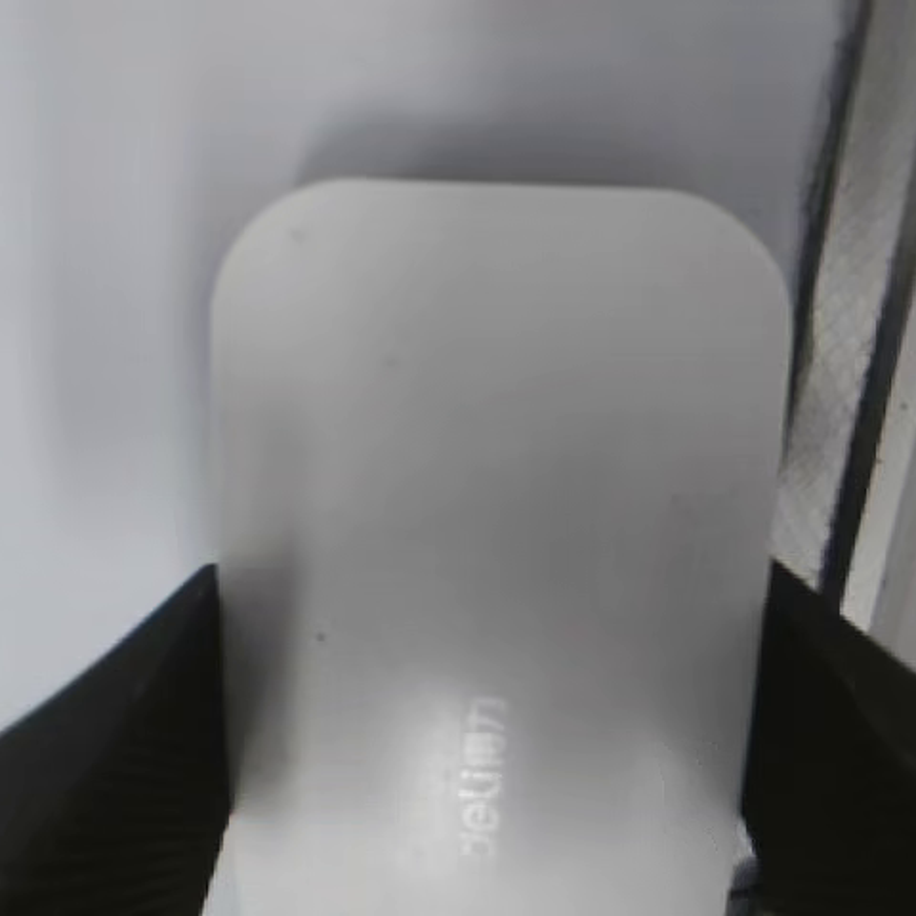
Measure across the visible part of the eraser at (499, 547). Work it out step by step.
Physical size ≈ 5.9 cm
Edges: (220, 547), (764, 547)
Apparent size = 764 − 220 = 544 px
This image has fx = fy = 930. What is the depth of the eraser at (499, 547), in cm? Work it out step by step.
Depth = focal length × physical size ÷ apparent size = 930 × 5.9 ÷ 544 = 10.1 cm
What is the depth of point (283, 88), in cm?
12.3
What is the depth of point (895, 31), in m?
0.117
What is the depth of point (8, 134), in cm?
12.8
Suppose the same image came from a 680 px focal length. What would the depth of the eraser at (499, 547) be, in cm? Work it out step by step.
Depth = focal length × physical size ÷ apparent size = 680 × 5.9 ÷ 544 = 7.4 cm
